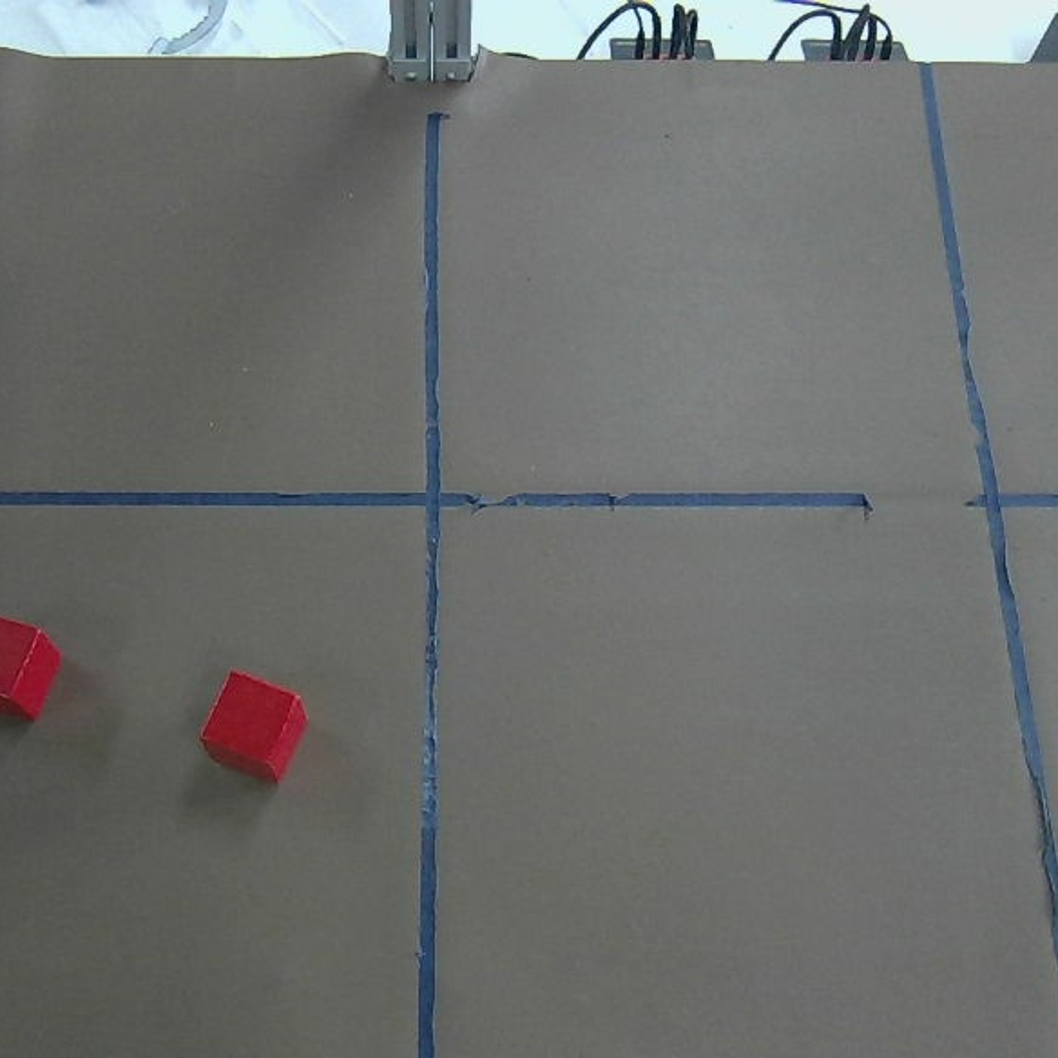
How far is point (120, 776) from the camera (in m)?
0.825
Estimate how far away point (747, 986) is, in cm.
78.6
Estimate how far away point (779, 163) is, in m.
1.013
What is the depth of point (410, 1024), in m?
0.773
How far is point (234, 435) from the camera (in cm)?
91.9
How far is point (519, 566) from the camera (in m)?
0.884
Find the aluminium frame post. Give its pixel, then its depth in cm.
(430, 40), 98.9 cm
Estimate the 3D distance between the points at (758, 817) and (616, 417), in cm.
30.9
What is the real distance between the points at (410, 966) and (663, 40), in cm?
83.5
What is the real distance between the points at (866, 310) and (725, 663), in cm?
31.4
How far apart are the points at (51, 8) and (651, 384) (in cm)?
72.2
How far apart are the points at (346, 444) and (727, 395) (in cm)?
28.3
